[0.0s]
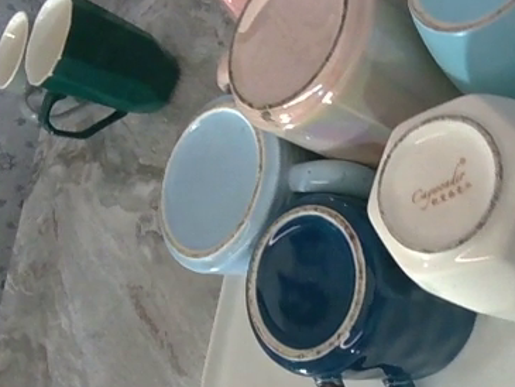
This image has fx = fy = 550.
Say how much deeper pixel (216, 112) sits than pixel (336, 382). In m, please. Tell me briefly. My estimate is 0.087 m.
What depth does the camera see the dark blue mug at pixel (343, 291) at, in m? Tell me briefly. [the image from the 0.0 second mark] Maybe 0.229 m.
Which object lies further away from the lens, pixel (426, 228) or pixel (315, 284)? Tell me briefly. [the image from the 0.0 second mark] Pixel (315, 284) is further away.
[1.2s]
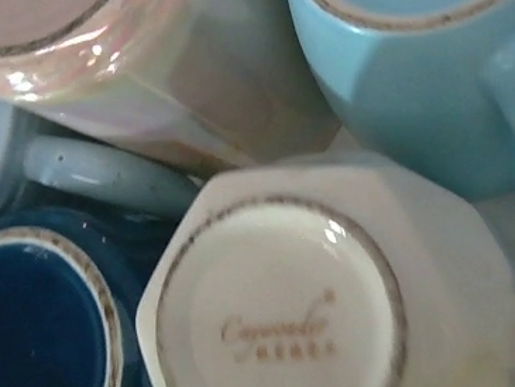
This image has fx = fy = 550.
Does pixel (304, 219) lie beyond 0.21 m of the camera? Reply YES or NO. NO
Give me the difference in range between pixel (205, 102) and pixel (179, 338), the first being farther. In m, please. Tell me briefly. My estimate is 0.047 m.
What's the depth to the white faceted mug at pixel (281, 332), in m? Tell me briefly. Estimated at 0.094 m.
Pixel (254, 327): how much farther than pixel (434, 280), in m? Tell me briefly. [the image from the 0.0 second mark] 0.089 m behind.
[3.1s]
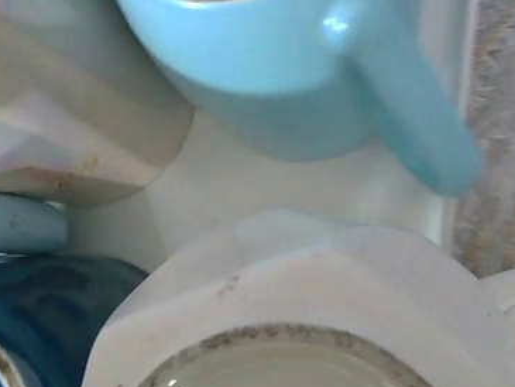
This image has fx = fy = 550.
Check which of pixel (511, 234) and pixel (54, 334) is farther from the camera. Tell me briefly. The more distant is pixel (511, 234).
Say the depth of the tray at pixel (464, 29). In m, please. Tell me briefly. Its depth is about 0.189 m.
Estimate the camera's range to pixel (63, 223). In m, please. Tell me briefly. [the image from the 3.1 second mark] It's about 0.189 m away.
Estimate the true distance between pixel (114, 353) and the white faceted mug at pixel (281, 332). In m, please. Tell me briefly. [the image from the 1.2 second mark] About 0.060 m apart.
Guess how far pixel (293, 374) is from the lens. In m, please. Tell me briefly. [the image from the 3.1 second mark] Estimated at 0.066 m.
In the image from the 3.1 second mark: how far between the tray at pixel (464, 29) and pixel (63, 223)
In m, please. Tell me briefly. Around 0.152 m, point to point.
